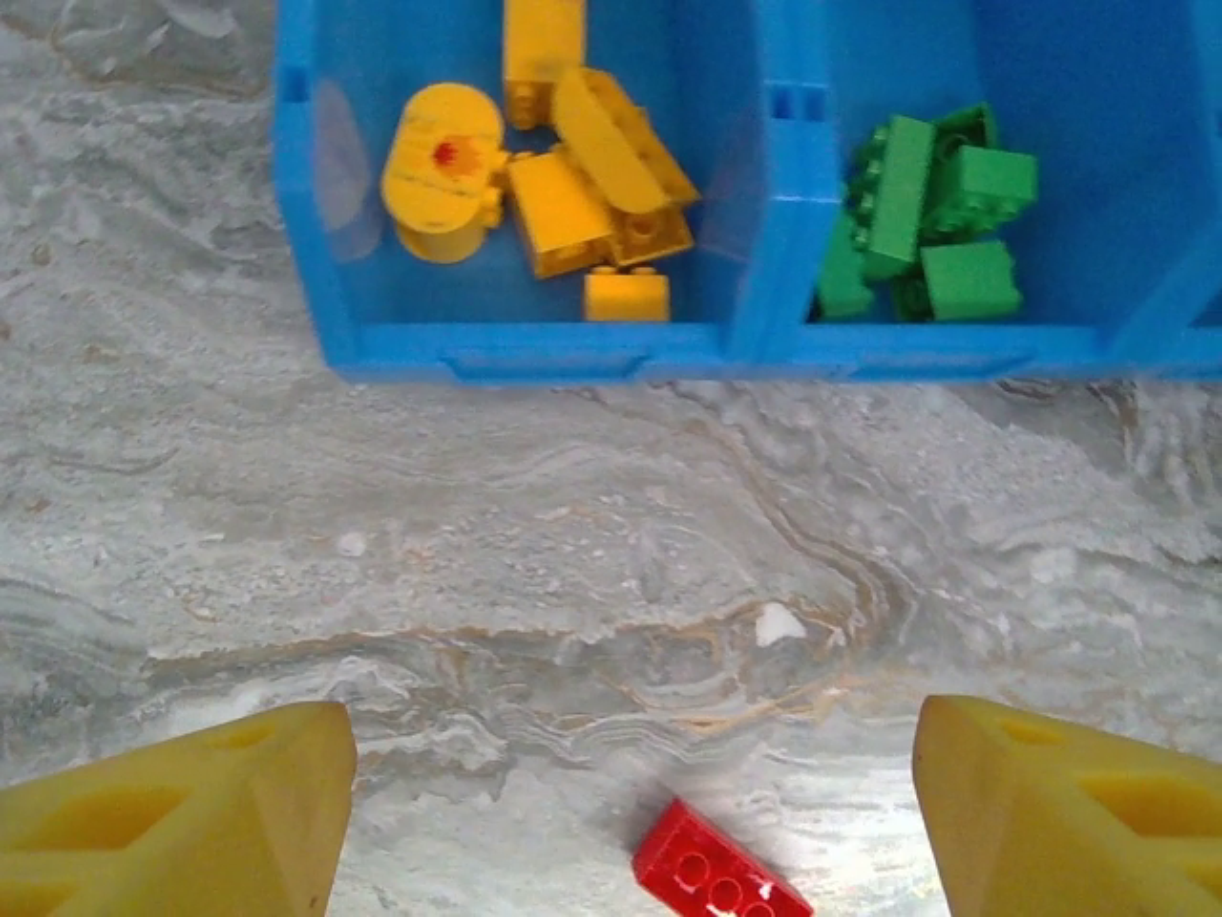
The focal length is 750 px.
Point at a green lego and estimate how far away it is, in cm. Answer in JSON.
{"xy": [888, 182], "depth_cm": 31.2}
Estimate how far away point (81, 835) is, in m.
0.07
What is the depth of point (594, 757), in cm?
30.4
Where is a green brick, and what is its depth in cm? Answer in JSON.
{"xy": [846, 297], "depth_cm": 30.4}
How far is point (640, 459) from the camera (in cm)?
32.1
